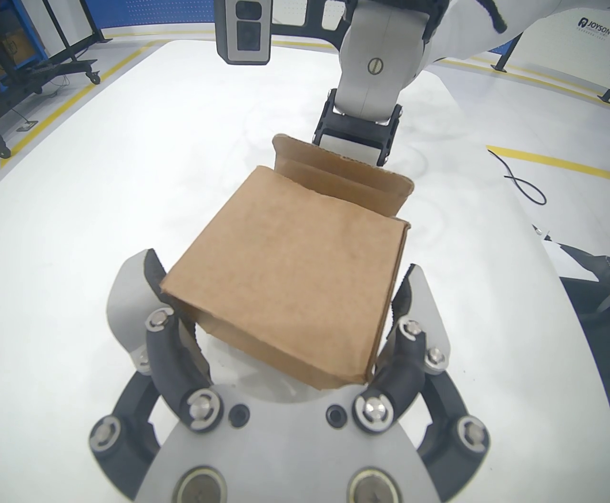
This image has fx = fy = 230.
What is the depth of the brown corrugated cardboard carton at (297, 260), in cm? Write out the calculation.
Real span ≈ 8.9 cm
Edge pixels: (205, 228), (391, 293)
Apparent span = √((391 - 205)² + (293 - 228)²) = 197 px
Depth = focal length × real span / apparent span = 230 × 8.9 / 197 = 10.4 cm
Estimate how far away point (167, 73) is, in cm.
37.6
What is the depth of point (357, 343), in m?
0.085
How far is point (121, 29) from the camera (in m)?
2.275
